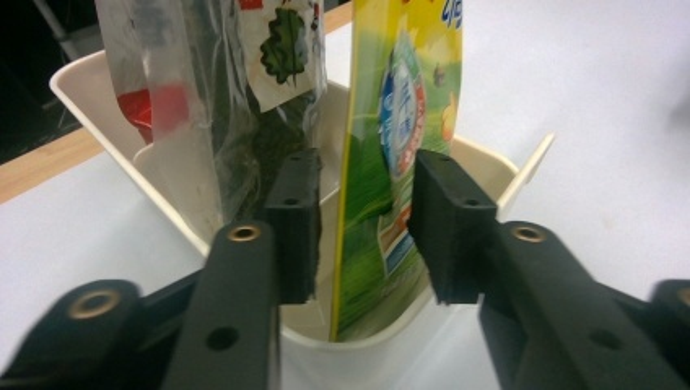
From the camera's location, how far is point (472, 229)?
7.8 centimetres

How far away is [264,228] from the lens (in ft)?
0.253

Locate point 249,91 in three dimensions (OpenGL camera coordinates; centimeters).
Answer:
(-3.4, 3.7, -12.6)

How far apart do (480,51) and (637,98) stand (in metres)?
0.148

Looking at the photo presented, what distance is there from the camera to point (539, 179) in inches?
9.43

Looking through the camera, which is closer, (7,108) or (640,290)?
(640,290)

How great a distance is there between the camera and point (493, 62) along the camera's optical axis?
14.05 inches

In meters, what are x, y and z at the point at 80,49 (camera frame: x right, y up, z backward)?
(-0.965, 0.532, -1.276)

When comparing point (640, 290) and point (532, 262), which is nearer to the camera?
point (532, 262)

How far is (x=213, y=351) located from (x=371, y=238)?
6.4 centimetres

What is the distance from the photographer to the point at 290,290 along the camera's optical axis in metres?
0.083

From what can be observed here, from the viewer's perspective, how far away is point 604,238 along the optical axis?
0.204 m

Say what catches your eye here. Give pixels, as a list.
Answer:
- pouch (399, 163)

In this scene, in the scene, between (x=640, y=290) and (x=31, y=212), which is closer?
(x=640, y=290)

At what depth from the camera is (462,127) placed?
285 millimetres

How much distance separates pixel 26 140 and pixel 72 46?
0.415 m

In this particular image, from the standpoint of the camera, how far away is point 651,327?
2.39 inches

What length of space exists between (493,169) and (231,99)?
0.135m
